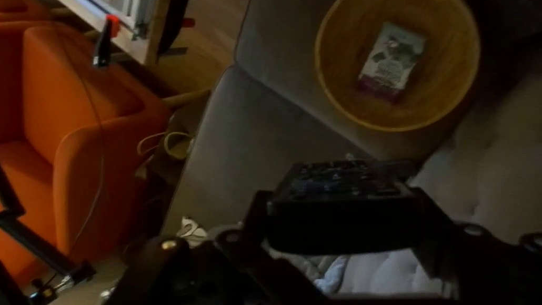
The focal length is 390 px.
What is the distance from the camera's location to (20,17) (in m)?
1.515

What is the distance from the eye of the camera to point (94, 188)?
4.406 ft

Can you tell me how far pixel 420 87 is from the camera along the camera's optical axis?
0.767 metres

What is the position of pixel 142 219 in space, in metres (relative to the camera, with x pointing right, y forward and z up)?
(-0.561, 1.669, -0.292)

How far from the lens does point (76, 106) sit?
1433 millimetres

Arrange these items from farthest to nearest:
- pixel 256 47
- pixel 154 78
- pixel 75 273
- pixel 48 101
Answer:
pixel 154 78 > pixel 48 101 > pixel 256 47 > pixel 75 273

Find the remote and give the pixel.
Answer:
[341, 182]

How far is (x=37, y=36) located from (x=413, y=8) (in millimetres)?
1361

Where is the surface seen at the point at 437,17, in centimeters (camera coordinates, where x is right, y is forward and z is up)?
(30.2, 71.0, 24.4)

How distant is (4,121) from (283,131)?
1.326m

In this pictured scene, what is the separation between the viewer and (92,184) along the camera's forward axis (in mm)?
1325

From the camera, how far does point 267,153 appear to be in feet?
3.525

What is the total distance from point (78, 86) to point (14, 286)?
1.004 m

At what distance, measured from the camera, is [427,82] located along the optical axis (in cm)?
75.8

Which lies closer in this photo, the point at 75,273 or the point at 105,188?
the point at 75,273

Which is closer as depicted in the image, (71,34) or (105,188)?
(105,188)

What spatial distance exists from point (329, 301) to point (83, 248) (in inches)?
64.79

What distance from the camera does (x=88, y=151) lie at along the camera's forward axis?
1.225 m
